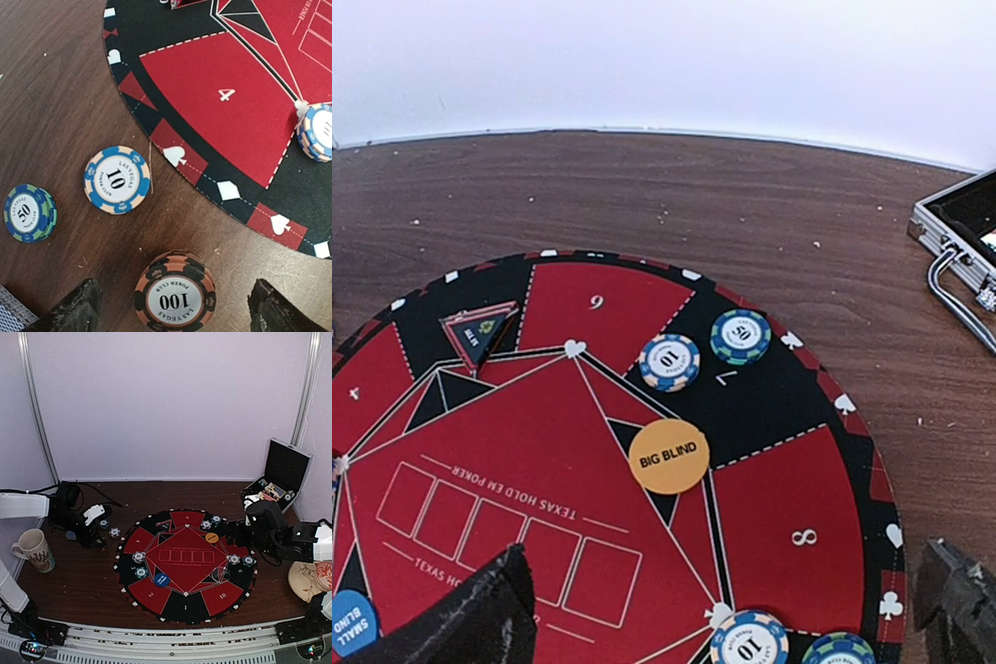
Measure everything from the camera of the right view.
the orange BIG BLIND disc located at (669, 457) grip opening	4.8 centimeters.
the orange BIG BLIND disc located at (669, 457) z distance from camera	27.2 centimeters.
